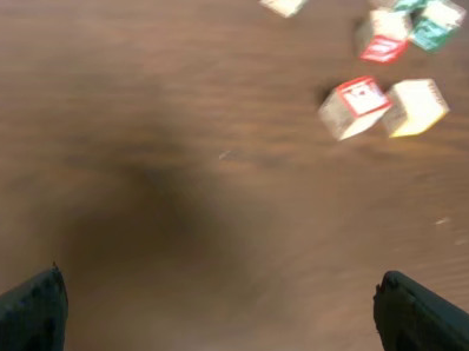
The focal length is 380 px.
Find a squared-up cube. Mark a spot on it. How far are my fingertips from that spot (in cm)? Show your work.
Where the fingertips would meet: pixel (218, 291), depth ≈ 9.5 cm
Squared-up cube: pixel (356, 104), depth ≈ 26.9 cm
Ahead = object depth - fingertip depth = 26.9 - 9.5 = 17.4 cm
Right of the fingertips ≈ 9.6 cm
Down from the fingertips ≈ -7.1 cm
Straight-line distance = √(ahead² + right² + down²) = √(17.4² + 9.6² + (-7.1)²) = 21.1 cm
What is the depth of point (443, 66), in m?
0.356
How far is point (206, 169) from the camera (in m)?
0.256
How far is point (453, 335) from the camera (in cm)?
6.5
